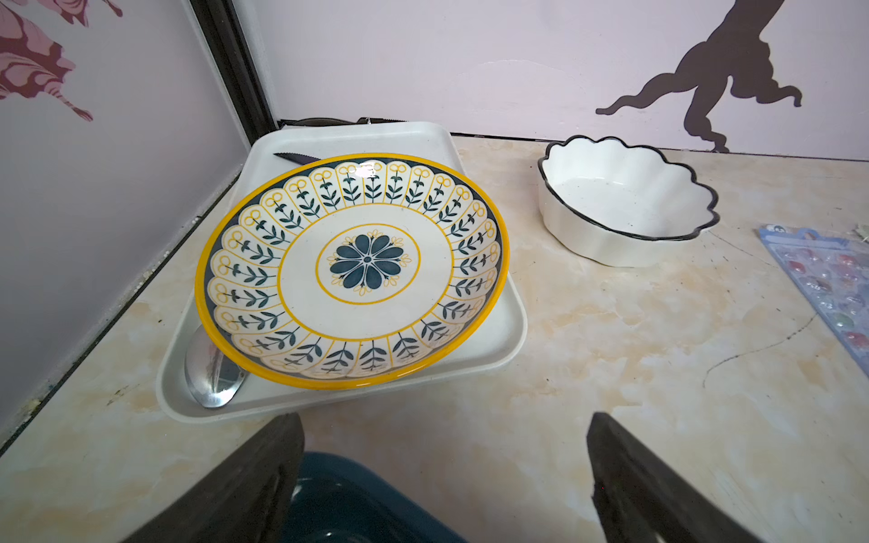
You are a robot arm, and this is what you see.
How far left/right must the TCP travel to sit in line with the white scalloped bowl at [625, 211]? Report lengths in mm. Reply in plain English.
I need to move sideways to line up with the white scalloped bowl at [625, 211], and the move is 178 millimeters right.

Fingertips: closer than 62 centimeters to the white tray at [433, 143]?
yes

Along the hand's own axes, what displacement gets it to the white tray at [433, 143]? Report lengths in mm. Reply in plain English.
The TCP reaches the white tray at [433, 143] after a tool-frame translation of 3 millimeters left, 43 millimeters up and 327 millimeters forward.

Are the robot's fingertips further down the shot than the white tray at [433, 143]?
Yes.

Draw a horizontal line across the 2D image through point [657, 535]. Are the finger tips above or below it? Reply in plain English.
The finger tips appear above point [657, 535] in the 2D image.

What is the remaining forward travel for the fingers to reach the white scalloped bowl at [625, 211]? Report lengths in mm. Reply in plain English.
The approach-axis offset between the TCP and the white scalloped bowl at [625, 211] is 214 millimeters.

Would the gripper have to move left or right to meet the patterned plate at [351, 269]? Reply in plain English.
The lateral correction needed for the patterned plate at [351, 269] is to the left.

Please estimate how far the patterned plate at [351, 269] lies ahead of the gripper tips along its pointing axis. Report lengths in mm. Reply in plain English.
Along the gripper's pointing direction, the patterned plate at [351, 269] lies ahead of the fingertips by 137 millimeters.

